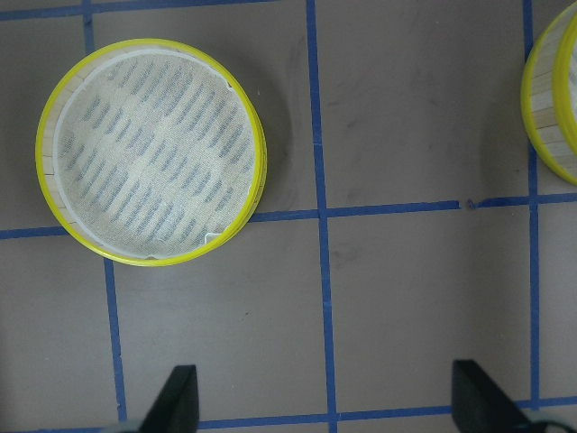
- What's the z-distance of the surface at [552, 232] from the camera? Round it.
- 47 centimetres
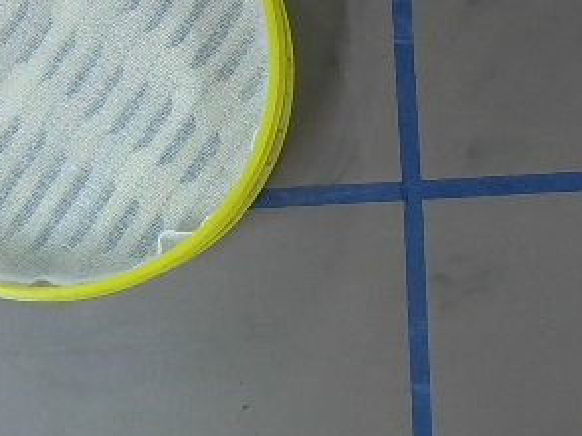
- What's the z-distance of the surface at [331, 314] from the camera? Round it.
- 48 centimetres
